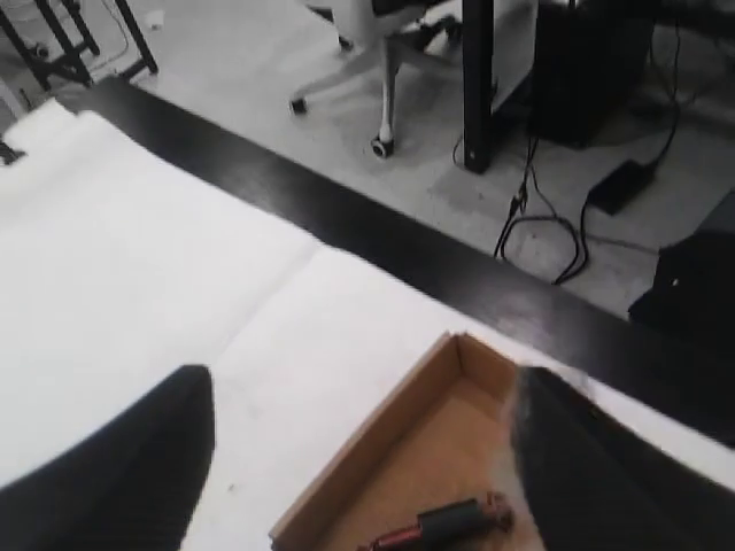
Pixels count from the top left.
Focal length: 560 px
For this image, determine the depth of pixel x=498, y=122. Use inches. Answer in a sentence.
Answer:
The distance from the camera to pixel x=498, y=122 is 61.7 inches.
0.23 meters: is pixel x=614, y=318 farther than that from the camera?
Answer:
yes
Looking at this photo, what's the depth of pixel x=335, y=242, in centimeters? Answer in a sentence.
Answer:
In this image, the depth of pixel x=335, y=242 is roughly 47.0 centimeters.
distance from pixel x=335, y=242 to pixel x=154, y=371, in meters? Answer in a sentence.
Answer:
The direct distance between pixel x=335, y=242 and pixel x=154, y=371 works out to 0.169 meters.
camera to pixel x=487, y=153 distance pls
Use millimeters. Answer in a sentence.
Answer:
Pixel x=487, y=153 is at a depth of 1496 millimeters.
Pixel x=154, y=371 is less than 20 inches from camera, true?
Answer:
yes
